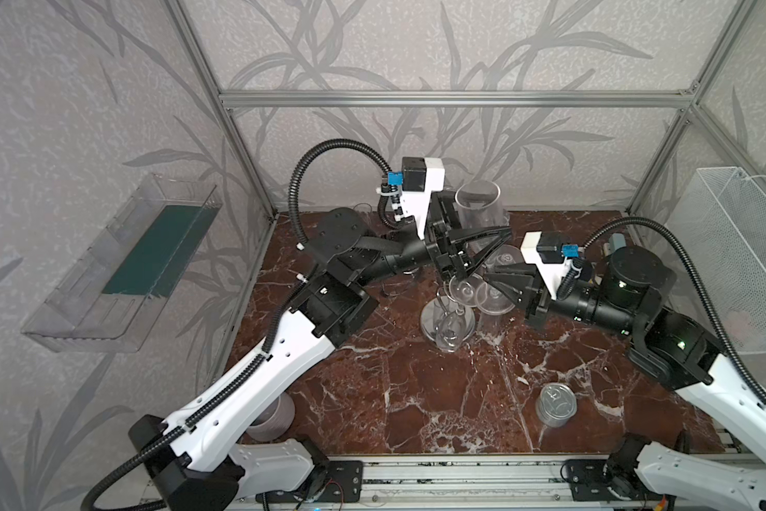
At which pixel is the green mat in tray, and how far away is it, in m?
(159, 257), 0.642 m
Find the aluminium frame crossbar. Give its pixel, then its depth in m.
(227, 99), 0.959 m
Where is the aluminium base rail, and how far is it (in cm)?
(450, 498), 74.2 cm
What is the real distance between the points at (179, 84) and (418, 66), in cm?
53.8
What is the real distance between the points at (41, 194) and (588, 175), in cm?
123.7
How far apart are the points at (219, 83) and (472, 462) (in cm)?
104.9
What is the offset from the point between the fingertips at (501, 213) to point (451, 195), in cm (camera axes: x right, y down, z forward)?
-6.3, -2.5, 1.8
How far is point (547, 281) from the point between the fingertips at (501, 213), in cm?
10.5
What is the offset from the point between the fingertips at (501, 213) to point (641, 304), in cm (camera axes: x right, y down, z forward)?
15.6, 10.8, -3.9
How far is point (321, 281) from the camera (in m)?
0.483
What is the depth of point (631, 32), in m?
0.873
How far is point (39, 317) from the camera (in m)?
0.543
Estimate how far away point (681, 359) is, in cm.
43.2
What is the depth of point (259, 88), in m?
0.959
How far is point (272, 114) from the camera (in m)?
1.016
